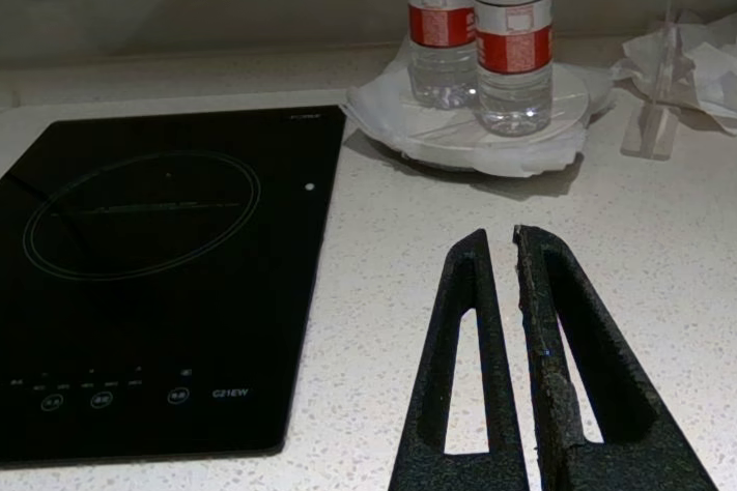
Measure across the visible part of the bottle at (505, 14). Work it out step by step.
Real span ≈ 5.9 cm
Opposite edges: (476, 14), (551, 14)
Span in pixels = 551 - 476 = 75 px
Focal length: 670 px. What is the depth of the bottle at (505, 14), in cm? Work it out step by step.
Distance = focal length × real span / span in pixels = 670 × 5.9 / 75 = 52.7 cm
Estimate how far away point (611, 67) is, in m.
0.700
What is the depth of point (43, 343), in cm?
44.5
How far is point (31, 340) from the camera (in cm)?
44.7
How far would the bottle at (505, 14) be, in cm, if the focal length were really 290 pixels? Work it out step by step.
Distance = focal length × real span / span in pixels = 290 × 5.9 / 75 = 22.8 cm
